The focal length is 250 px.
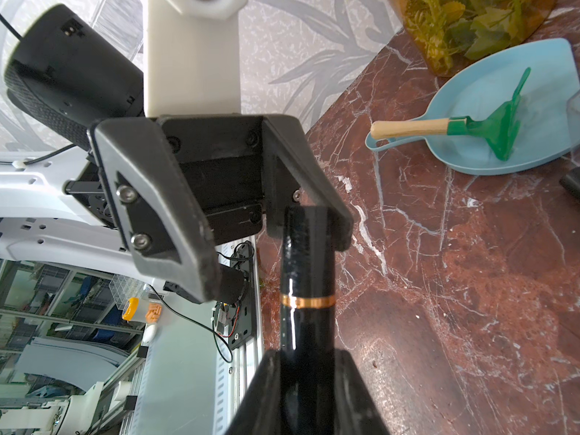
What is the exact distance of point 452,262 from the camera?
0.24 meters

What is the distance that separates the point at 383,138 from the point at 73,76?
0.29m

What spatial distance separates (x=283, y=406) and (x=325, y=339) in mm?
24

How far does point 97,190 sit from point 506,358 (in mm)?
357

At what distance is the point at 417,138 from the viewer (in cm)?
30.5

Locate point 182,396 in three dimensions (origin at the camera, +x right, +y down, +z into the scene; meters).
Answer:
(-0.214, 0.336, 0.511)

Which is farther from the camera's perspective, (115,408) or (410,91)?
(115,408)

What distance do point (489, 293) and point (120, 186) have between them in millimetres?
276

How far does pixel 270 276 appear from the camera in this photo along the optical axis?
1.500 ft

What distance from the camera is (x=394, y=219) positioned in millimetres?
310

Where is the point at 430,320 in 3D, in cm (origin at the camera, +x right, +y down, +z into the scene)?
(13.9, 9.4, 23.5)

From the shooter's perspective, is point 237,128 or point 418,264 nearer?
point 237,128

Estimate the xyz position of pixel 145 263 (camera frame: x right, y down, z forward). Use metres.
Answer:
(-0.065, 0.019, 0.116)

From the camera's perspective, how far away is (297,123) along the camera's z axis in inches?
5.48

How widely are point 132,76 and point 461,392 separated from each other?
33.3cm

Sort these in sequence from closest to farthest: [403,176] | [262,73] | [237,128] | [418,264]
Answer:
[237,128] → [418,264] → [403,176] → [262,73]

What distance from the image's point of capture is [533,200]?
0.684 feet

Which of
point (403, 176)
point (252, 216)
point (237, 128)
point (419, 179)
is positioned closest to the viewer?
point (237, 128)

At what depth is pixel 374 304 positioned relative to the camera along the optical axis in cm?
28.5

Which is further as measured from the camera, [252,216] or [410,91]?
[410,91]

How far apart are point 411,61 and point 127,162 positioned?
0.47 meters

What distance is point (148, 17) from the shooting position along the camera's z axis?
10.8 centimetres

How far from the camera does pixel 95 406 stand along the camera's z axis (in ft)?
2.71
